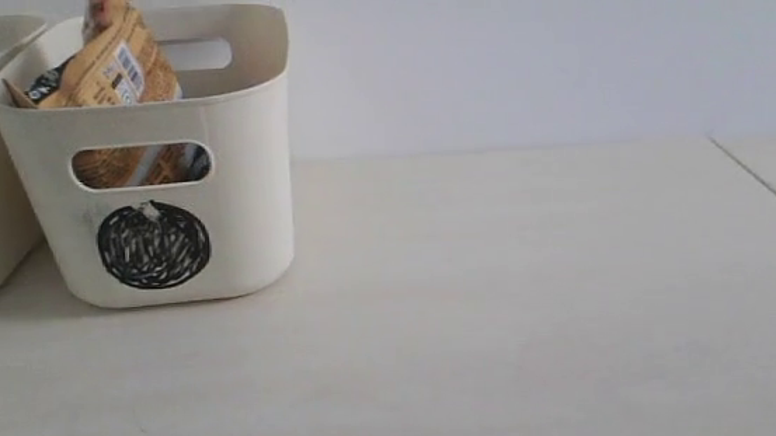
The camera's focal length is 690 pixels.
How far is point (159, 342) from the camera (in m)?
0.439
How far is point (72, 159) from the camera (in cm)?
39.7
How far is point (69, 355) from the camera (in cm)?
43.1
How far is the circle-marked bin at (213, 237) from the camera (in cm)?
40.4
